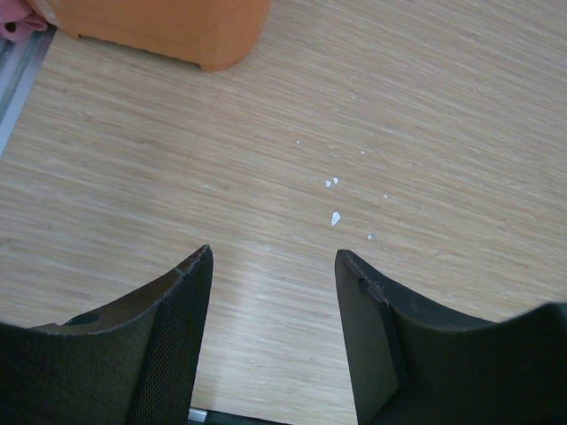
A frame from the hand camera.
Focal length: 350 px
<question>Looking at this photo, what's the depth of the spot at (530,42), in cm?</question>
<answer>Close to 50.8 cm.</answer>
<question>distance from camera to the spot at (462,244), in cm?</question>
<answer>Its depth is about 43.1 cm.</answer>
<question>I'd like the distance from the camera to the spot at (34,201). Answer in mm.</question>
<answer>334 mm.</answer>
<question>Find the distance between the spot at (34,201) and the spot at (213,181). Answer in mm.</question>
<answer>About 173 mm, straight-line.</answer>
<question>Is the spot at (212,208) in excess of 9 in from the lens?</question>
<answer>Yes</answer>
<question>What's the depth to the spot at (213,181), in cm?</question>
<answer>Roughly 37.5 cm.</answer>
